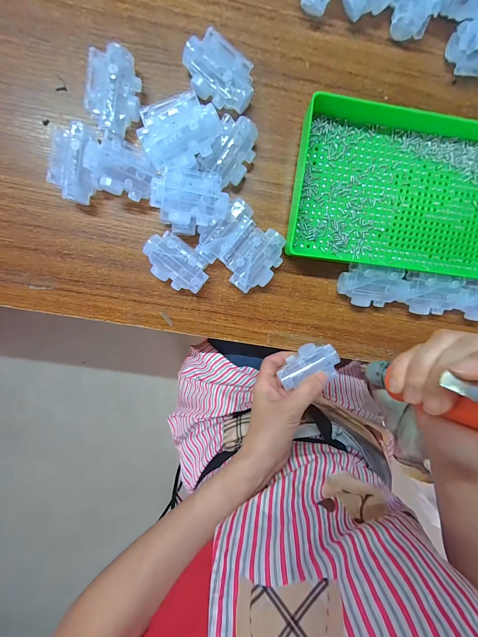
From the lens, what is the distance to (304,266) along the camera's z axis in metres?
0.31

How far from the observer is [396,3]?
26.1cm

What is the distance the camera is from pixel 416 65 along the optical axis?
28.6 cm

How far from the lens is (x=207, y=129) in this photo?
0.24 meters

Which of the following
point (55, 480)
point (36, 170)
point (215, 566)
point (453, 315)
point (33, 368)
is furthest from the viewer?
point (55, 480)

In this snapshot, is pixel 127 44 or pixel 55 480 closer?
pixel 127 44

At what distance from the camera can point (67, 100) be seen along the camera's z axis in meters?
0.27

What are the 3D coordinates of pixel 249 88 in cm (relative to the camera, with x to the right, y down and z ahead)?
(1.0, -22.1, 26.0)

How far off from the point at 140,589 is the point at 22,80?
0.48 meters

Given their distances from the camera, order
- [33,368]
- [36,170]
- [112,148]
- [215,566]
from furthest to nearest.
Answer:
[33,368], [36,170], [112,148], [215,566]

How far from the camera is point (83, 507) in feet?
4.46

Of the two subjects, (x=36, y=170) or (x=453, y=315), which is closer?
(x=36, y=170)

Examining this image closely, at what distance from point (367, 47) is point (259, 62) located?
11.4cm

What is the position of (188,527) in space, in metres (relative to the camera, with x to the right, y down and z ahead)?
(-0.047, 0.197, 0.254)

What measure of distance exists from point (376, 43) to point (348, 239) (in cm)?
20.0

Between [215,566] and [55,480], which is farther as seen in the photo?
[55,480]

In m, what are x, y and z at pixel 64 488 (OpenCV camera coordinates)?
(-0.855, 0.834, 1.327)

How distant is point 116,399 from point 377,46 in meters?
1.61

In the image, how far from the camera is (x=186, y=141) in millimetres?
237

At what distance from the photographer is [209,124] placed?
0.24 meters

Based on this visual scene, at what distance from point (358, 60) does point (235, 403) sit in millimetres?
431

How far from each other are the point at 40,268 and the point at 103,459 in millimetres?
1499

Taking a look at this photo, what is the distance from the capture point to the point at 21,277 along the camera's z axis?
0.962 feet
